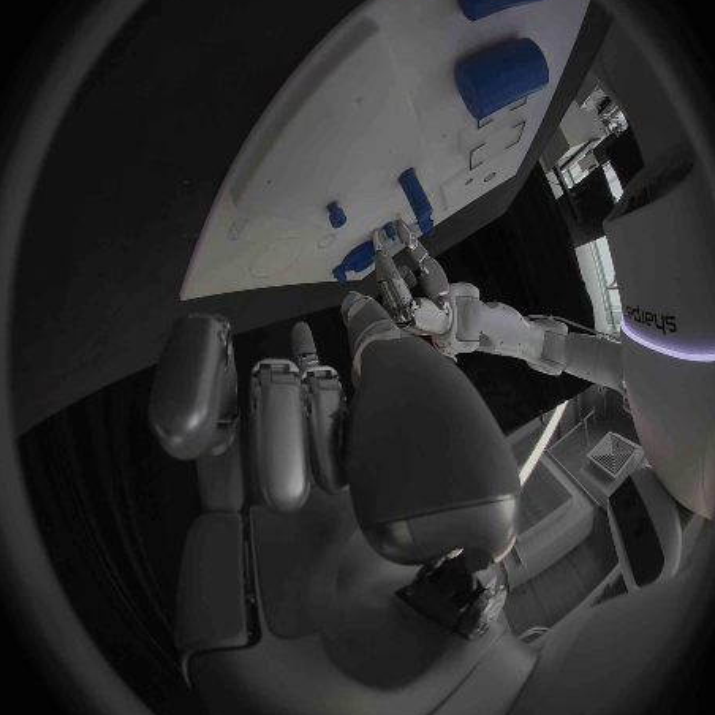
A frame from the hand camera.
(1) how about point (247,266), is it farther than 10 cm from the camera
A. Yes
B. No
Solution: A
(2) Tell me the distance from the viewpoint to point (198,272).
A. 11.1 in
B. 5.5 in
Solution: B
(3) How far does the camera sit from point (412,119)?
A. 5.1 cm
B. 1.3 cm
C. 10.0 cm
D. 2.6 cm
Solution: C
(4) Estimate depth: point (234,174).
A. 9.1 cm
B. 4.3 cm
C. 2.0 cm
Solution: A
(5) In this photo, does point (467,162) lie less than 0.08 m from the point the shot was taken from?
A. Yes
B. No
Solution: B
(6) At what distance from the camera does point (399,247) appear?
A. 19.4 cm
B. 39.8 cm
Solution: B
